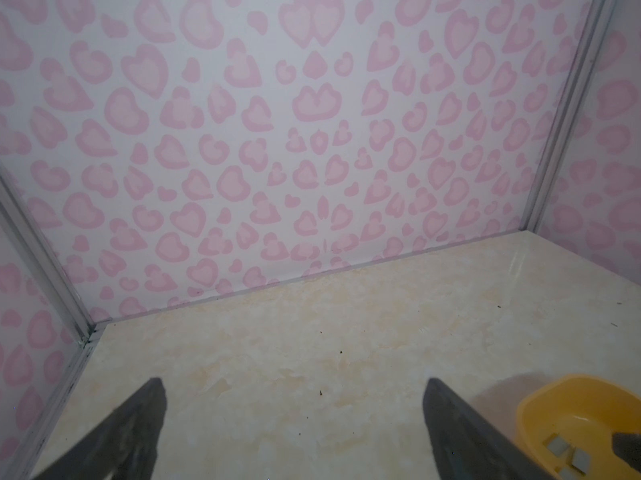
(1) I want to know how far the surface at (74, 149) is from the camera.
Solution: 0.446 metres
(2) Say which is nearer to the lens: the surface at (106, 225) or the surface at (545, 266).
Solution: the surface at (106, 225)
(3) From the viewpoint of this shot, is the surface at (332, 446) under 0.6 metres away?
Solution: yes
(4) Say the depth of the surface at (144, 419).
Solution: 0.076 metres
